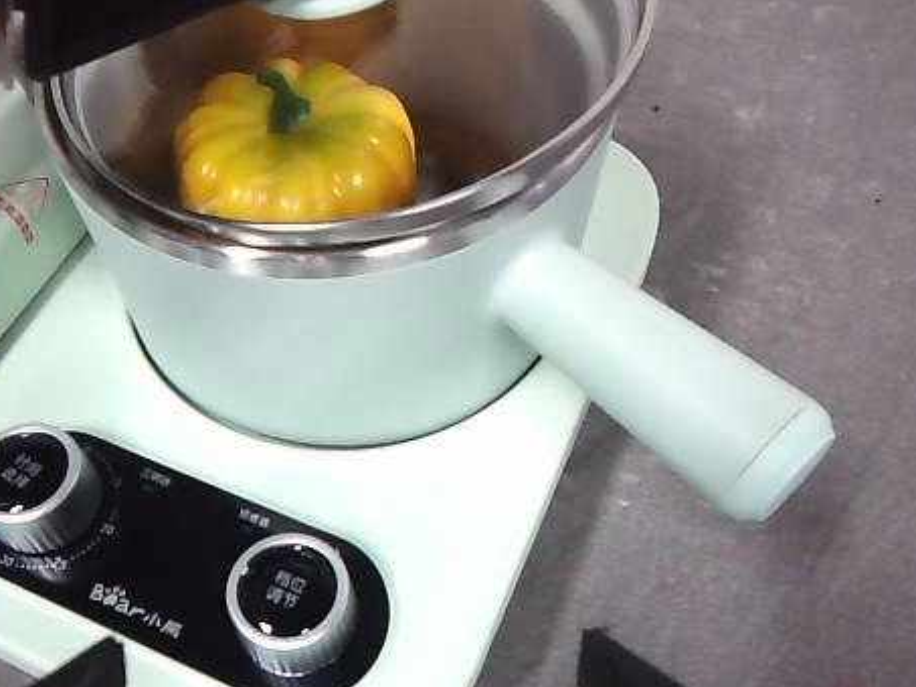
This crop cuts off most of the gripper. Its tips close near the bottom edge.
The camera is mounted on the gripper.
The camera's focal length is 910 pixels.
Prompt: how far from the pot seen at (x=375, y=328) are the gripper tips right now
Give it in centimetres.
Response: 12.3

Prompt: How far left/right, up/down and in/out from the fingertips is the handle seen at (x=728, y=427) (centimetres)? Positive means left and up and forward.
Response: (-8.3, 0.4, 8.4)

